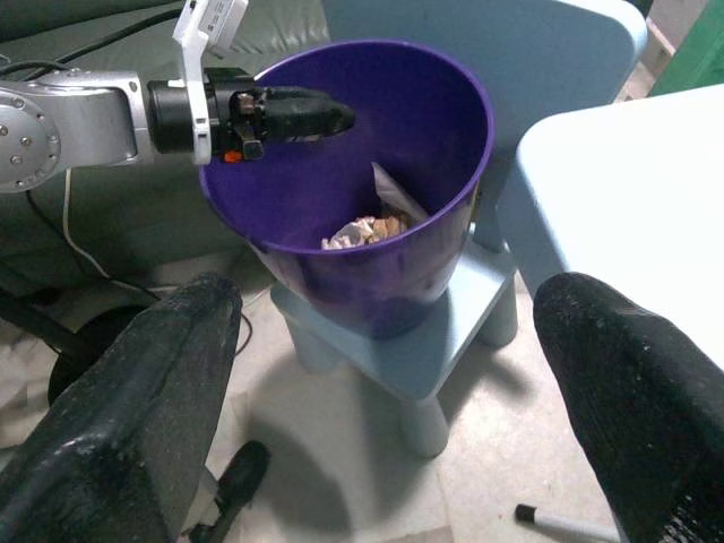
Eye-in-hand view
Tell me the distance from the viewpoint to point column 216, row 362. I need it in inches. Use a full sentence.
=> Point column 216, row 362 has a depth from the camera of 3.4 in.
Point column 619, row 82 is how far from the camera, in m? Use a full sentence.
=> Seen from the camera, point column 619, row 82 lies at a depth of 0.415 m.
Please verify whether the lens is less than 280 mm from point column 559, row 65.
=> no
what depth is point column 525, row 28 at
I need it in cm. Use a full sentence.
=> Seen from the camera, point column 525, row 28 lies at a depth of 43.7 cm.
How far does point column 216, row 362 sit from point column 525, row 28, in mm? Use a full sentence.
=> distance from point column 525, row 28 to point column 216, row 362 is roughly 468 mm
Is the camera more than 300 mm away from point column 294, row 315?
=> yes
